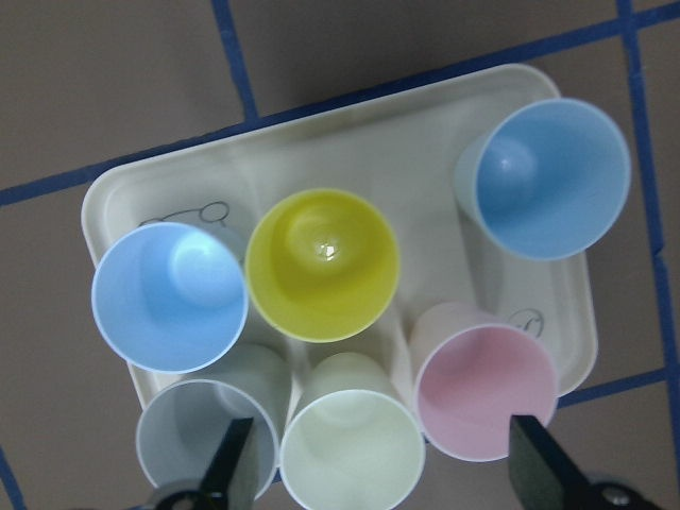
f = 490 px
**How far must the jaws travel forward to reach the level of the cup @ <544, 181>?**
Approximately 0.145 meters.

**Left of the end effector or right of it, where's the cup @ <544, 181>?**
That's right.

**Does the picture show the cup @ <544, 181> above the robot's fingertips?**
Yes.

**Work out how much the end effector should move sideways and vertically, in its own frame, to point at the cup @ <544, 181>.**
The gripper should go 0.107 meters right and 0.087 meters up.

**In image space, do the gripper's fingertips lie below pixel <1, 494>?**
No.

